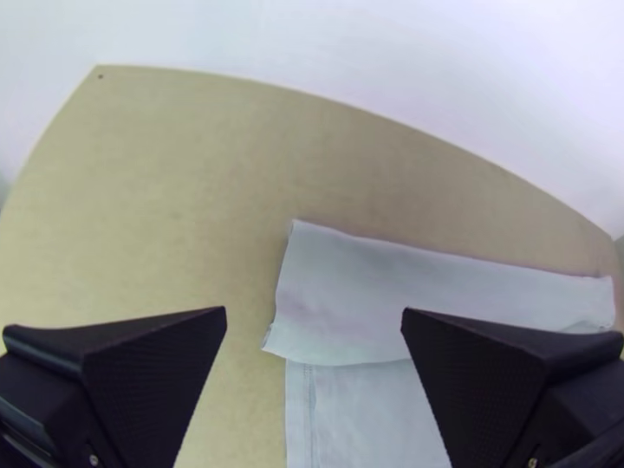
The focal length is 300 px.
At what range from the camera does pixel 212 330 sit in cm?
9.2

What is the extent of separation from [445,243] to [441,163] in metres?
0.120

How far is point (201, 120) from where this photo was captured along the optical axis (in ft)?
0.870

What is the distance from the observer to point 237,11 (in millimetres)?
238

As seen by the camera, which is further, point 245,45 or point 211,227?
point 245,45

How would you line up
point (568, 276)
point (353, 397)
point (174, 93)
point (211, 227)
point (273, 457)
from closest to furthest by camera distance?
point (273, 457), point (353, 397), point (211, 227), point (174, 93), point (568, 276)

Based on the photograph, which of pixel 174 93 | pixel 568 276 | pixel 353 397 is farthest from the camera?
pixel 568 276

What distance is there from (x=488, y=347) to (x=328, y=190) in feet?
0.743

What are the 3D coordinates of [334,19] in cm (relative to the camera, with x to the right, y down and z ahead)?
(2.3, -22.1, 24.9)

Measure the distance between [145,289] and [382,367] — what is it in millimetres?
185

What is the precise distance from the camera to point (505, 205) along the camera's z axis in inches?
14.33

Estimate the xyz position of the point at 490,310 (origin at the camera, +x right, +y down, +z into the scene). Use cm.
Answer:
(18.8, 8.0, 26.7)

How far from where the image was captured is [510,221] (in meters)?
0.351

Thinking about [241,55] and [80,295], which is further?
[241,55]

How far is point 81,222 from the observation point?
0.616 feet

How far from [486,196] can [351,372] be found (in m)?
0.299

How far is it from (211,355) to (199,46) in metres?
0.322

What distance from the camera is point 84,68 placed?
25.9 cm

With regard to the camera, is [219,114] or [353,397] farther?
[219,114]

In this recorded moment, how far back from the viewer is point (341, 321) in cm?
21.9

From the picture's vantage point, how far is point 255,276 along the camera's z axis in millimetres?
216

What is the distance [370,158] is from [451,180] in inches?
4.54

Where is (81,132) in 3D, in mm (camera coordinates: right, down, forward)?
(-228, -102, 218)
